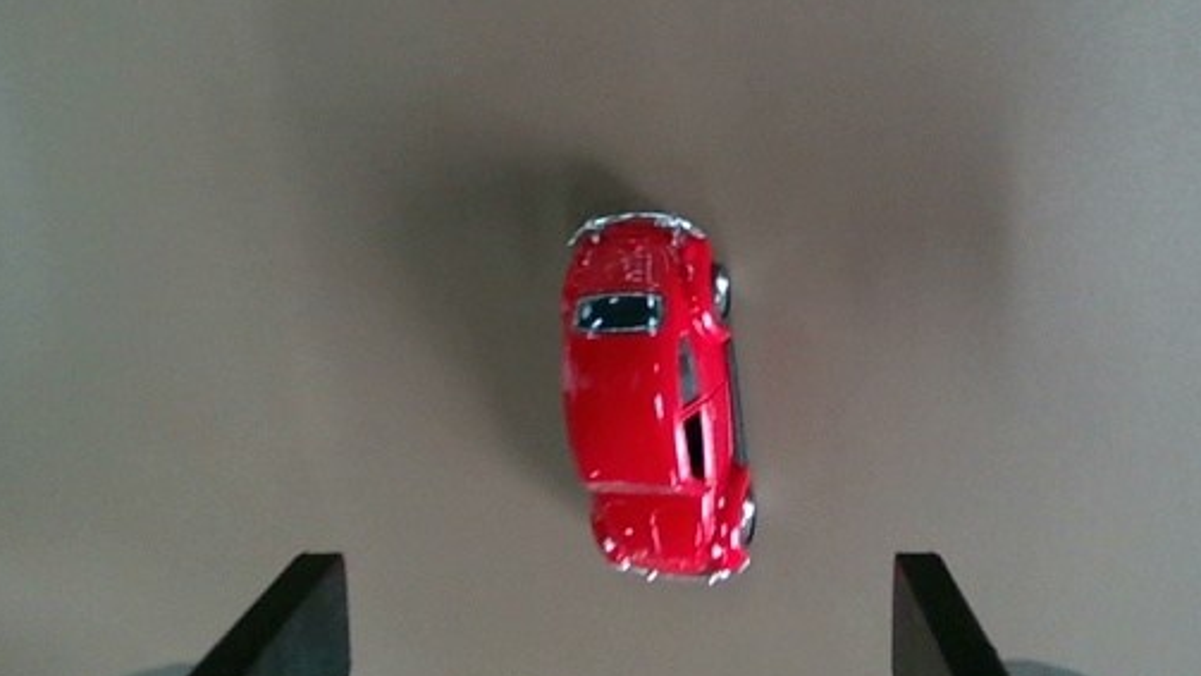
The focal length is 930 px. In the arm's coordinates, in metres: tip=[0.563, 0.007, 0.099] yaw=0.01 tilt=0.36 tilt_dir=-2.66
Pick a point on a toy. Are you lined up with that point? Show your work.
Toy: pixel (650, 364)
Going straight down, the gripper lands at: (766, 346)
Error right in the image ≈ -0.022 m
Error up in the image ≈ 0.006 m
Image right, in the arm's axes = (cos(yaw), sin(yaw)) = (cos(0.01), sin(0.01)) = (1.000, 0.010)
Image up, in the arm's axes = (-sin(yaw), cos(yaw)) = (-0.010, 1.000)
Move = error right * image right + error up * image up = -0.022 * (1.000, 0.010) + 0.006 * (-0.010, 1.000) = (-0.022, 0.006) m
New position = tip + move = (0.563, 0.007) + (-0.022, 0.006) = (0.541, 0.013) m
Distance to move = sqrt((-0.022)^2 + 0.006^2) = 0.023 m
Lined up (within 0.02 m)? 0.023 >= 0.02, so no
